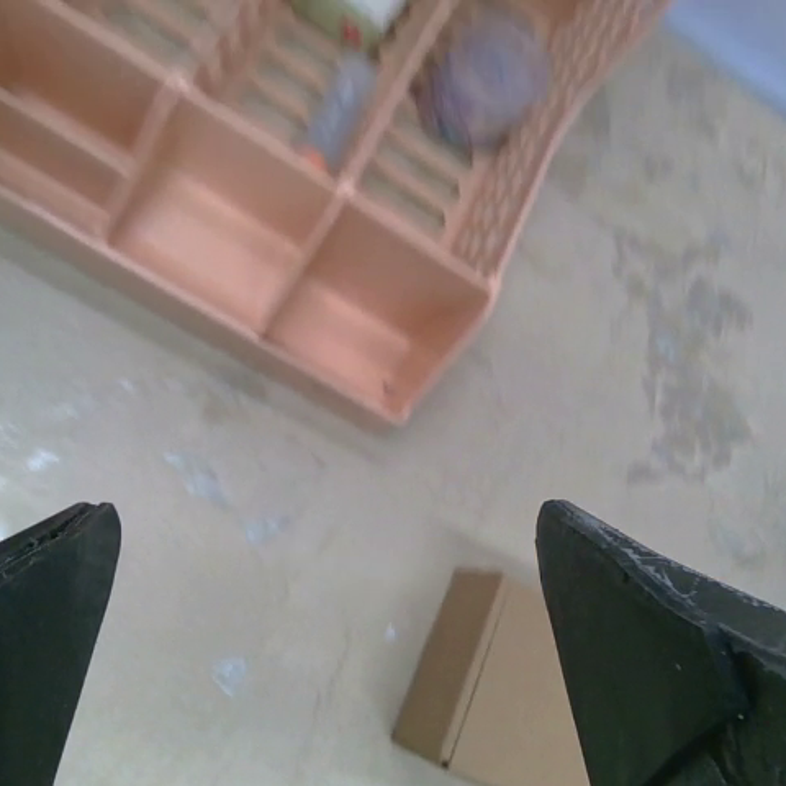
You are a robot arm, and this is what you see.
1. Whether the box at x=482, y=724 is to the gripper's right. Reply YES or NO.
YES
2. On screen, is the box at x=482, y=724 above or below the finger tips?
In the photo, the box at x=482, y=724 is below the finger tips.
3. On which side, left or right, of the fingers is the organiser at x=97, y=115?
Left.
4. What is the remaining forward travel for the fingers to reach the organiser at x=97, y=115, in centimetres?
23.3 centimetres from the fingertips.
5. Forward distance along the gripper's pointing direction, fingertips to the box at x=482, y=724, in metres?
Approximately 0.023 metres.
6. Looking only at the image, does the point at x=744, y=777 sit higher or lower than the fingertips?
The point at x=744, y=777 is lower in the image.
